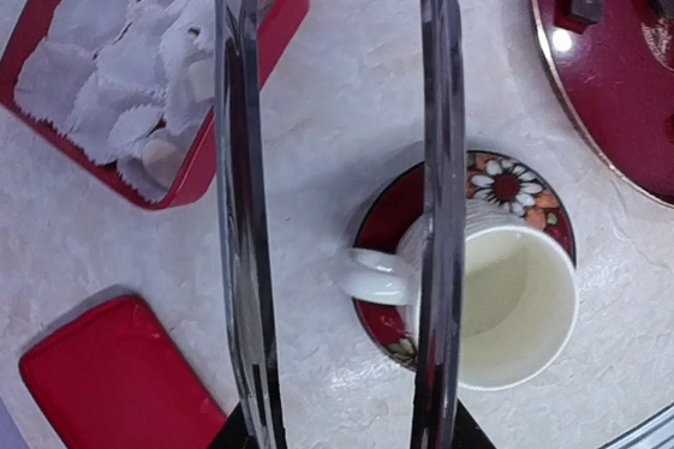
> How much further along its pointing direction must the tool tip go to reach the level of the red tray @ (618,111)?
20.8 cm
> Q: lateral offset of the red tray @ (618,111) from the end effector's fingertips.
right by 21.2 cm
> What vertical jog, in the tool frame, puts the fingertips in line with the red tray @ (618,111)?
up by 1.6 cm
